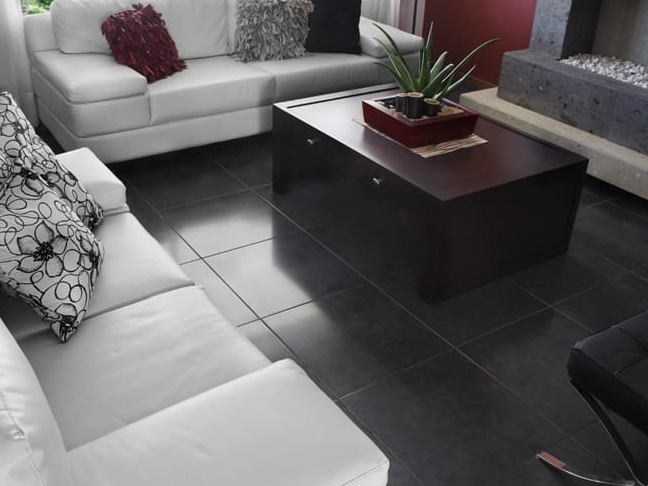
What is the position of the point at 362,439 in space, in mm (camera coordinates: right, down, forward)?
(79, 403, 1442)

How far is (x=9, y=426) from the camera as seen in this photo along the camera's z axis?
1061 mm

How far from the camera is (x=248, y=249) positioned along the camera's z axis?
3114 mm

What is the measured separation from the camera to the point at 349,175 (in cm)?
310

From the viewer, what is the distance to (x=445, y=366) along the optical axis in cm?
247

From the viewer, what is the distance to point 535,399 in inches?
92.2

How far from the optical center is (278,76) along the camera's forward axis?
13.4 feet

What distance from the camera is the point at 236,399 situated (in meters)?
1.48

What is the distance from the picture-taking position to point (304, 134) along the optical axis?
3303 millimetres

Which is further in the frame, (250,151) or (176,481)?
(250,151)

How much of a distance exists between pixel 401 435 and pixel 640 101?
2.49m

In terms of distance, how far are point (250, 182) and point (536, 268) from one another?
155 centimetres

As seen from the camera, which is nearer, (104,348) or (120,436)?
(120,436)

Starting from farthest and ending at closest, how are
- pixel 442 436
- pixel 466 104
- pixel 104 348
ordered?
pixel 466 104
pixel 442 436
pixel 104 348

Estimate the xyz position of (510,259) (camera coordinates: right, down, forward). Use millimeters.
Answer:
(787, 69, 2958)

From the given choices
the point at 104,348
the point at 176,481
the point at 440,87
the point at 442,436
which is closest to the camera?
the point at 176,481

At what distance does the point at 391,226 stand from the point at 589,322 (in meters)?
1.00

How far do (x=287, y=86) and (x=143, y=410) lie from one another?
284 centimetres

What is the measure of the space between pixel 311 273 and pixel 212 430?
1592 millimetres

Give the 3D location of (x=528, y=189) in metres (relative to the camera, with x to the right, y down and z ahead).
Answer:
(0.83, -0.22, 2.83)

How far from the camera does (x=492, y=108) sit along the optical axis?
445cm

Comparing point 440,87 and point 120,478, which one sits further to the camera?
point 440,87

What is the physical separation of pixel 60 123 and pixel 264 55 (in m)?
1.28
